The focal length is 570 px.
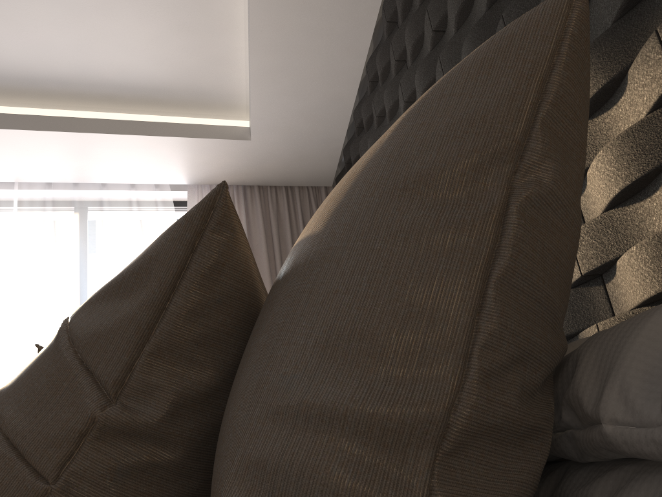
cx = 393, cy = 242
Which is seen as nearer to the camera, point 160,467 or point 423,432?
point 423,432

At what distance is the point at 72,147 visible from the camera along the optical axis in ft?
9.83

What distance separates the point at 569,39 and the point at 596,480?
14.6 inches

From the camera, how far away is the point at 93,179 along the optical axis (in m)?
3.32

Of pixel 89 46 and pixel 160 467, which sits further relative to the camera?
pixel 89 46

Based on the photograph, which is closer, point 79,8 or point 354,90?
point 79,8

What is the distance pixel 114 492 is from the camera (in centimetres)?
55

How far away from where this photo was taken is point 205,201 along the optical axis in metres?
0.57

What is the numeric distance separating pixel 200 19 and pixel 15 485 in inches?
95.8

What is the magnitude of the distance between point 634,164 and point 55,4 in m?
2.42

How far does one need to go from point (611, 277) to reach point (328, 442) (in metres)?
0.91

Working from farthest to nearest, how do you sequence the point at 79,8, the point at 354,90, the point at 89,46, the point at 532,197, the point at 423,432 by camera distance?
1. the point at 354,90
2. the point at 89,46
3. the point at 79,8
4. the point at 532,197
5. the point at 423,432

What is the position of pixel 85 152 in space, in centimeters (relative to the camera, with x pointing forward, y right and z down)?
(306, -165, -49)

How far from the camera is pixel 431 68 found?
197 centimetres

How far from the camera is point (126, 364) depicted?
56cm

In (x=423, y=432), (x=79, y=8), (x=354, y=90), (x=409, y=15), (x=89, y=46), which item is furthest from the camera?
(x=354, y=90)

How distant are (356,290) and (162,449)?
289mm

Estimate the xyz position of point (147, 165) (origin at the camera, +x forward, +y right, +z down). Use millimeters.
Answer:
(3292, -1426, -444)

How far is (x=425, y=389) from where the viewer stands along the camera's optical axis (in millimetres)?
409

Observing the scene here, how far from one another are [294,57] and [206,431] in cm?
233

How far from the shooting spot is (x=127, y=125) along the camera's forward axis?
3.00 metres

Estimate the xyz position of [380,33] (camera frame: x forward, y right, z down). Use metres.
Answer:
(2.81, -0.06, -1.03)

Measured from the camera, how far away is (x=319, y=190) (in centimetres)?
397
